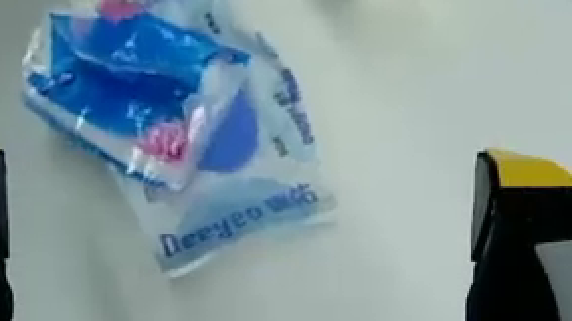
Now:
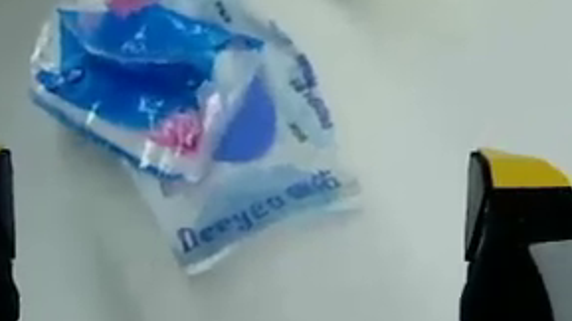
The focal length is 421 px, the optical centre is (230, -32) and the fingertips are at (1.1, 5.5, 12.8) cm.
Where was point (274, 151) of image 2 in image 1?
[255, 163]
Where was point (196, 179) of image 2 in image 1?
[180, 187]
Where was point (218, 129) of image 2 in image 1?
[202, 141]
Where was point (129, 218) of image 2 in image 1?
[115, 222]
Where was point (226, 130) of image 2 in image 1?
[210, 141]
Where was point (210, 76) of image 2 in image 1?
[197, 89]
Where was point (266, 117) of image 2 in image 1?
[248, 130]
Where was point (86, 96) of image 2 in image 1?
[76, 100]
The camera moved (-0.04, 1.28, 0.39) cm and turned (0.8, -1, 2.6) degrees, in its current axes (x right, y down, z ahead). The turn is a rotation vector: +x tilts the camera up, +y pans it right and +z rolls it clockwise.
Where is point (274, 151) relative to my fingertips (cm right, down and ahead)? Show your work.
In image 1: (255, 163)
Lens distortion: too large to triangulate
Depth by eye ≈ 22.2 cm
Right of the camera ≈ 2.5 cm
Down from the camera ≈ 10.4 cm
Offset = (right, down, depth) − fingertips = (2.5, 10.4, 22.2) − (1.1, 5.5, 12.8) = (1.4, 4.9, 9.4) cm
Between the fingers? no
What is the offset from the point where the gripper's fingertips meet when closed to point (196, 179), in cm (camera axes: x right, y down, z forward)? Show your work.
In image 1: (180, 187)
Lens distortion: too large to triangulate
Depth by eye ≈ 20.2 cm
Right of the camera ≈ -1.8 cm
Down from the camera ≈ 11.2 cm
Offset = (right, down, depth) − fingertips = (-1.8, 11.2, 20.2) − (1.1, 5.5, 12.8) = (-2.9, 5.7, 7.4) cm
Between the fingers? no
